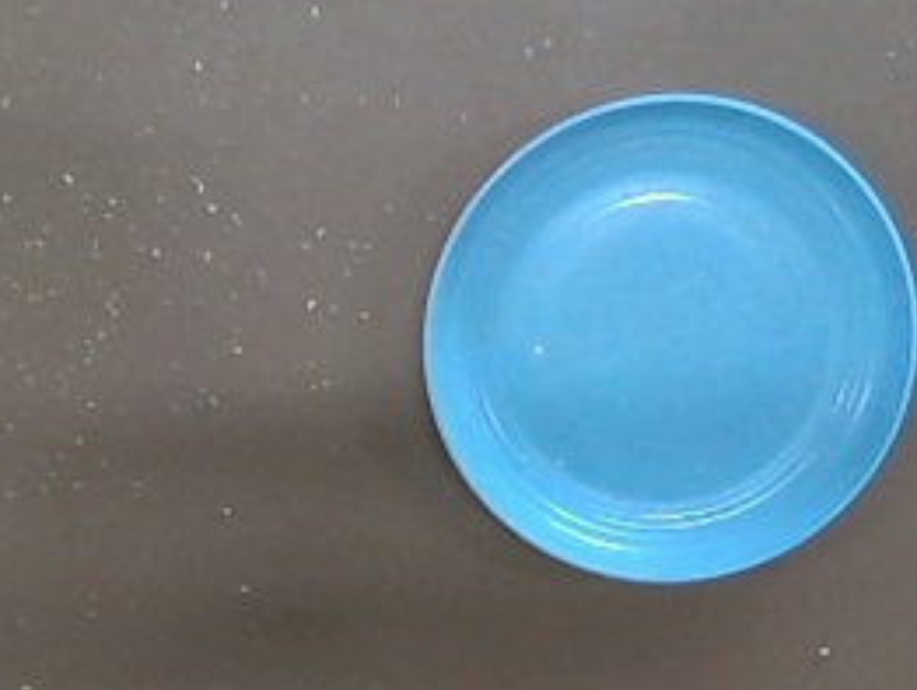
Input: From this view, does the blue plate @ <673, 309> appear wider than 45 cm?
A: No
B: Yes
Output: A
Input: Which way sideways should the blue plate @ <673, 309> move so that it sits halfway across the photo horizontally?
A: left
B: right
Output: A
